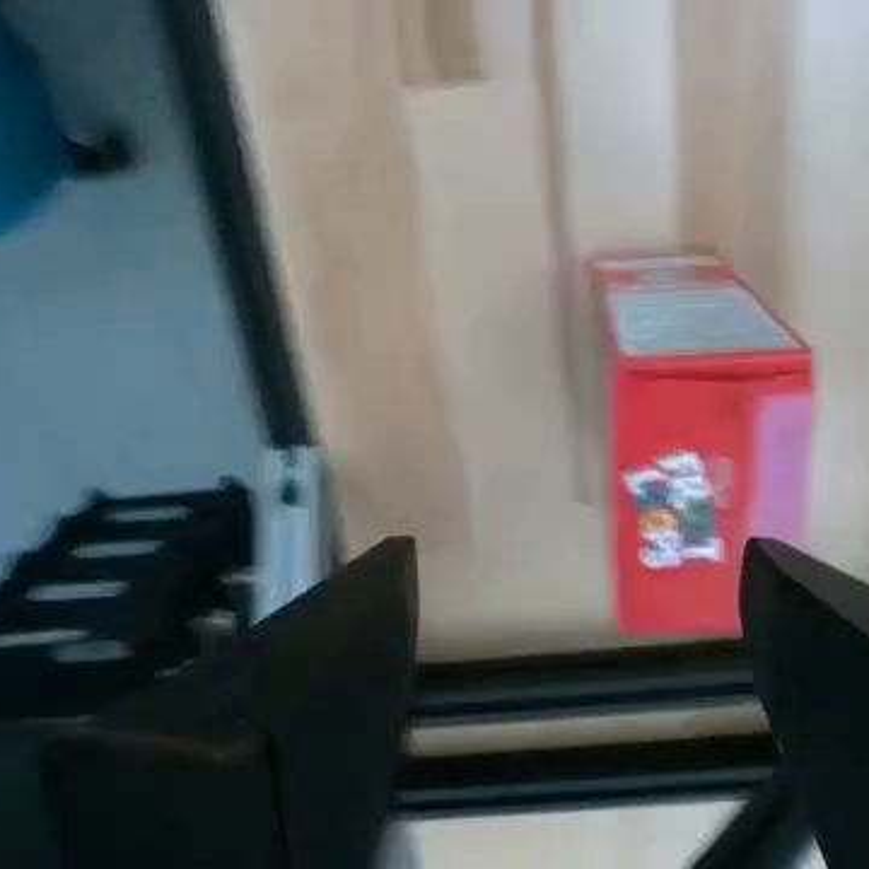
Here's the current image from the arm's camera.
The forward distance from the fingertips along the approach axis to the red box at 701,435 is 0.062 m.
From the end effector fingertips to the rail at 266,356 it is 0.212 m.
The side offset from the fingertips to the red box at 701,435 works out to 0.031 m right.
